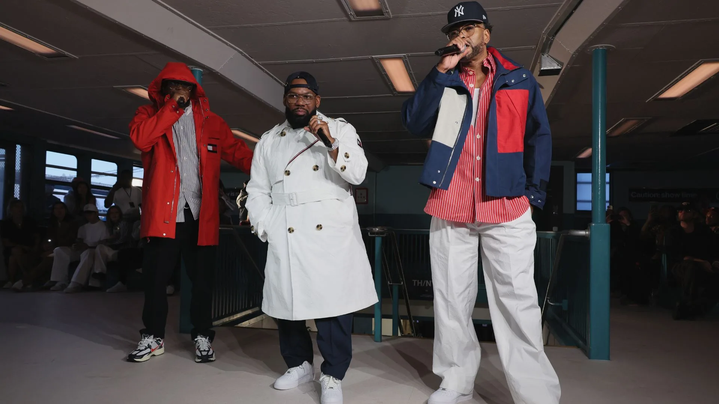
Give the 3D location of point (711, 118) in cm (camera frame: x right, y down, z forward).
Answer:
(579, -138, 887)

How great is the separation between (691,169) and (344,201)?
16624 mm

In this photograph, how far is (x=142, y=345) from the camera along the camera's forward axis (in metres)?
3.42

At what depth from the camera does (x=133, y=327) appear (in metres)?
4.59

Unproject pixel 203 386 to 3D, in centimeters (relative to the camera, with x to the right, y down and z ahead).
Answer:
(-84, 100, 292)

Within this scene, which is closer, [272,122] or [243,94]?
[243,94]

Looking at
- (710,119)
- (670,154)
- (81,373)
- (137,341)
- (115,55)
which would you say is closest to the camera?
(81,373)

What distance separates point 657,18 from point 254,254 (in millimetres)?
4146

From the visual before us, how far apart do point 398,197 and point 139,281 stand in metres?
10.4

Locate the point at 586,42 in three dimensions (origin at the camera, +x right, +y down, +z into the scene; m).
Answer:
(1.92, -1.35, 4.56)

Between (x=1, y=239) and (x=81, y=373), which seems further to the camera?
(x=1, y=239)

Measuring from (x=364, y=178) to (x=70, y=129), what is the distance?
1025 cm

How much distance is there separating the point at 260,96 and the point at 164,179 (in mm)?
3688

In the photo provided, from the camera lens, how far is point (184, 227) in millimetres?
3480

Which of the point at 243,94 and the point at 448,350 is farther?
the point at 243,94

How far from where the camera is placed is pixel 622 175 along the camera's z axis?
652 inches

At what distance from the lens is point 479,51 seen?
8.28ft

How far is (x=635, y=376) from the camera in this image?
3240 millimetres

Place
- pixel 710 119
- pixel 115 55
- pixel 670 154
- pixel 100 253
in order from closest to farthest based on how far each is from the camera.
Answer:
pixel 115 55, pixel 100 253, pixel 710 119, pixel 670 154

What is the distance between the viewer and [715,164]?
48.9 ft

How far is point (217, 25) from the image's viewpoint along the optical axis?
5.13 metres

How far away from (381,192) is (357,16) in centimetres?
1206

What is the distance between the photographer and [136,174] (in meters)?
16.7
